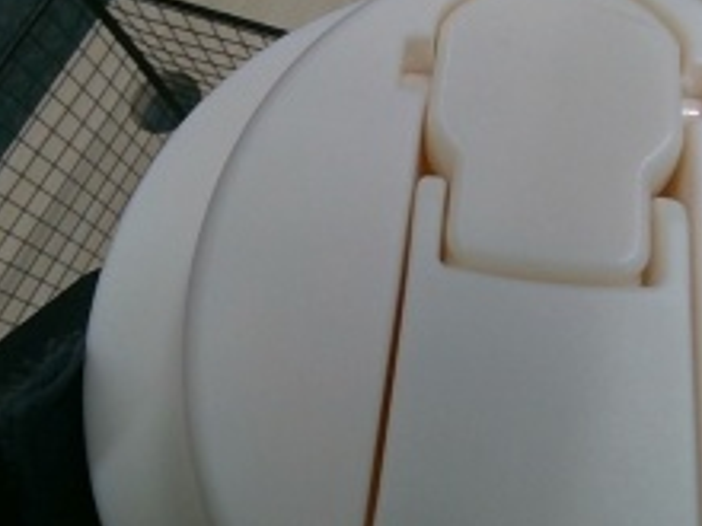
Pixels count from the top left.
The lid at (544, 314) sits 0.059 meters from the camera.
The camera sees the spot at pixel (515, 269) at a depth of 0.061 meters.
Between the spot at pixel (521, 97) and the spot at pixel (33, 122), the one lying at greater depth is the spot at pixel (33, 122).
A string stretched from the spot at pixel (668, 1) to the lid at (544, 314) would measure 0.040 meters.
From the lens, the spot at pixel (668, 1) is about 0.072 meters away.
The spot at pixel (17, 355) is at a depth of 0.070 meters.
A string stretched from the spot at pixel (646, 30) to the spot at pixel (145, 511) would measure 0.069 meters.
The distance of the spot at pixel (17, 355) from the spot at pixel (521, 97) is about 0.055 meters.
